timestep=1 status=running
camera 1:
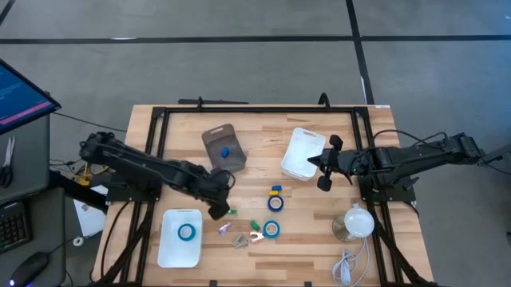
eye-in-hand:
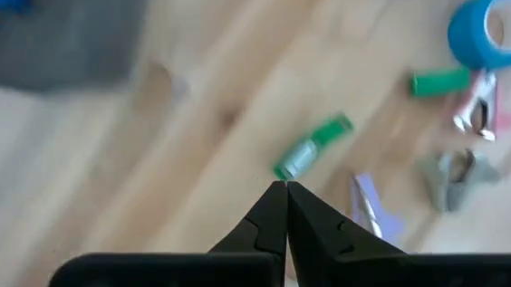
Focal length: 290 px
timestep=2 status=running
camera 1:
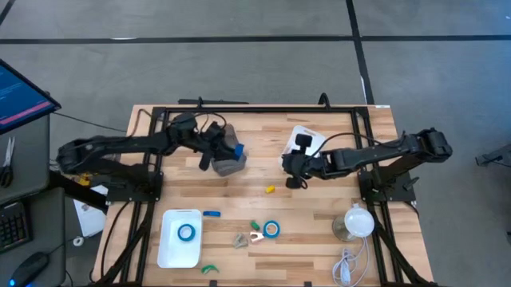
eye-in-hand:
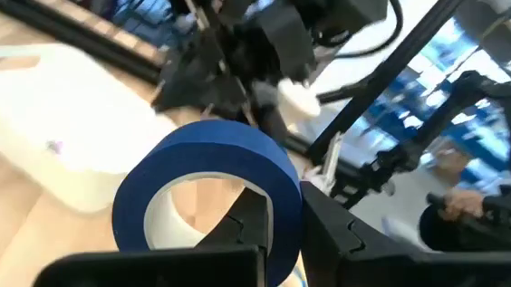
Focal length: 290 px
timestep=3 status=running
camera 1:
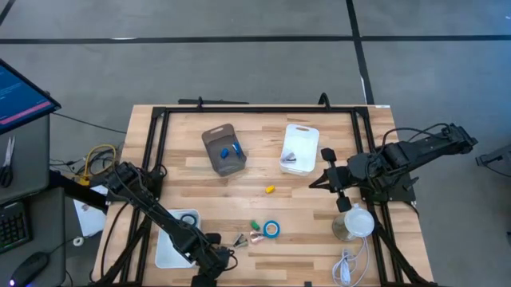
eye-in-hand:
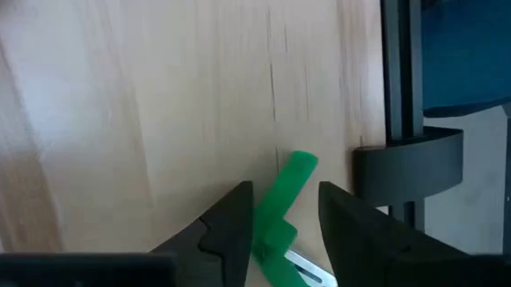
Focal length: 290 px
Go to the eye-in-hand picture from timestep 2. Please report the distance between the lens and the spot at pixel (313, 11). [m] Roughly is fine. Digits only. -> 0.26
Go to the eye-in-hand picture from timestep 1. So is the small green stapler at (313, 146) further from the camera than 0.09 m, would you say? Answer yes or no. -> Yes.
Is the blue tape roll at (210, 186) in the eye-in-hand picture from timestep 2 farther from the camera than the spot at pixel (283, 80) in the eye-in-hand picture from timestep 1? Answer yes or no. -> Yes.
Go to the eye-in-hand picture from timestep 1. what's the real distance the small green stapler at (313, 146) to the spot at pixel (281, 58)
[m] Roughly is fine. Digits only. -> 0.07
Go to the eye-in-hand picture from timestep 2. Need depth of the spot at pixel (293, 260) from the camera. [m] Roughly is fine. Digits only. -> 0.09
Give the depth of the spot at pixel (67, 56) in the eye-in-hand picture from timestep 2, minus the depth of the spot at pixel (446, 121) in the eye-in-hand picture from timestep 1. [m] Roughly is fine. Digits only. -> 0.15
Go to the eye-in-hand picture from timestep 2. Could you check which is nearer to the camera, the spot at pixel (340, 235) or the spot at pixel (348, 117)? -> spot at pixel (340, 235)
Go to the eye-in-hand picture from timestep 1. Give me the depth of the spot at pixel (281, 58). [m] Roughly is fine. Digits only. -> 0.23
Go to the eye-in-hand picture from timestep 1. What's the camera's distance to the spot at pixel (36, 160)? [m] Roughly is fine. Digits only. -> 0.22
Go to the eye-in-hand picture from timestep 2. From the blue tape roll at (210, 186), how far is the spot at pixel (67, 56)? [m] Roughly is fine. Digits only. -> 0.27
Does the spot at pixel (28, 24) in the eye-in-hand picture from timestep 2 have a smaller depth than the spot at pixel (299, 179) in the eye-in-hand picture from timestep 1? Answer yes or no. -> No.
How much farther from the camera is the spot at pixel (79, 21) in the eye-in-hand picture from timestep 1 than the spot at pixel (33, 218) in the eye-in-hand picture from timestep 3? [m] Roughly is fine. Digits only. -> 0.13
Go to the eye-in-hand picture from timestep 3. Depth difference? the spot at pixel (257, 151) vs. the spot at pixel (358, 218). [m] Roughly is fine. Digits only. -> 0.03
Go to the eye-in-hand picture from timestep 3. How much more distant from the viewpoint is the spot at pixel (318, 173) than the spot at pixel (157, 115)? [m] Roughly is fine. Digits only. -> 0.02
